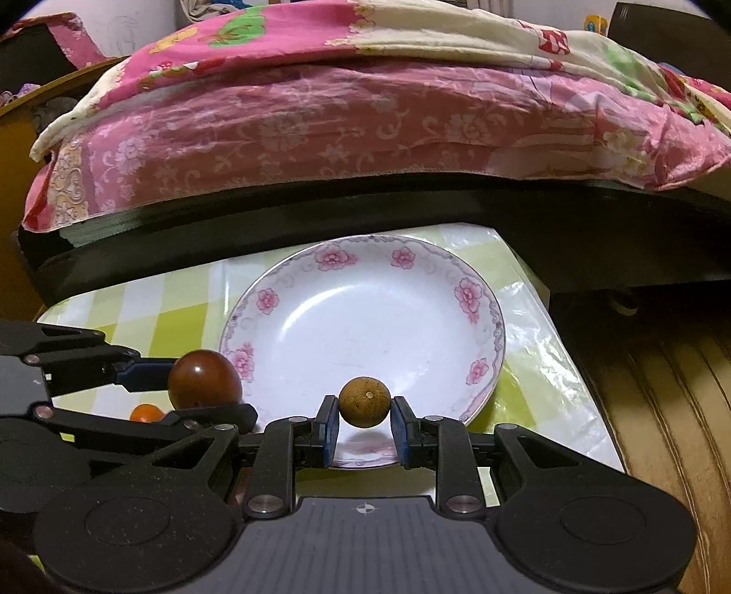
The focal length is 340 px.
Question: Range to pixel (383, 167)?
Options: 45.0 centimeters | 28.6 centimeters
Answer: 28.6 centimeters

Question: What's the camera's distance to pixel (357, 219)?
Options: 56.4 centimeters | 31.2 centimeters | 17.3 centimeters
Answer: 31.2 centimeters

Question: distance from camera to pixel (318, 124)?
Options: 2.6 centimeters | 5.6 centimeters | 12.0 centimeters | 25.7 centimeters
Answer: 25.7 centimeters

Question: Work out how far pixel (333, 41) is from the camera's viewpoint.
Options: 44.8 centimeters | 24.8 centimeters | 13.7 centimeters
Answer: 24.8 centimeters

Question: What's the depth of pixel (156, 226) in this frame?
Options: 29.8 centimeters | 42.1 centimeters
Answer: 29.8 centimeters

Question: I want to know how far pixel (108, 219) is from the camera.
Options: 53.7 centimeters | 29.7 centimeters
Answer: 29.7 centimeters

